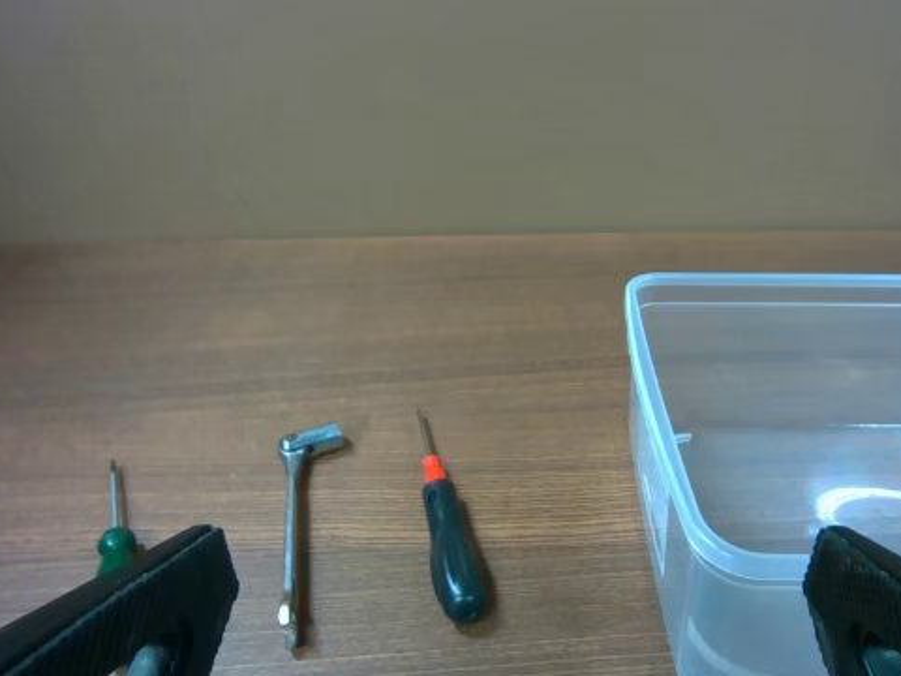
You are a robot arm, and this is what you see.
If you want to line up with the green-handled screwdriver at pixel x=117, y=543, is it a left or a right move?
The answer is left.
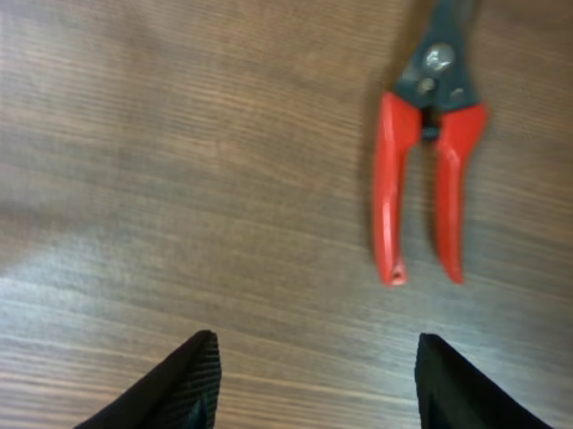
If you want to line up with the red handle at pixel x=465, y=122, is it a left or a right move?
The answer is right.
